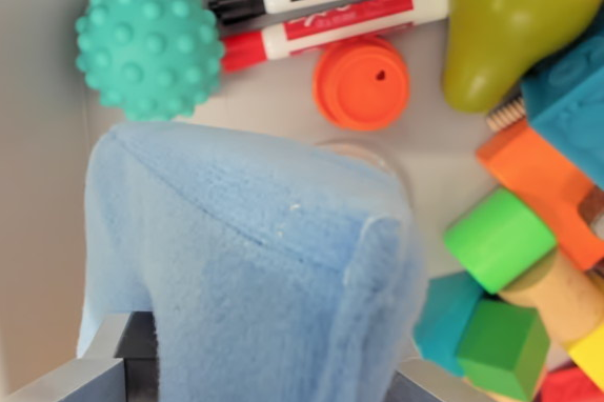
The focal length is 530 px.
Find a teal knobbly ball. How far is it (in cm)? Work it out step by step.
Pixel: (152, 47)
Endpoints: (78, 49), (221, 44)
Size in the image = sqrt((221 - 78)**2 + (49 - 44)**2) = 143 px
True size ~ 6.3 cm
Distance from the camera = focal length * true size / size in the image = 530 * 6.3 / 143 = 23.3 cm
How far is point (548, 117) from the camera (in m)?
0.234
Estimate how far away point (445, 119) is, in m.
0.299
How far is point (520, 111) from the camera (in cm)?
28.6
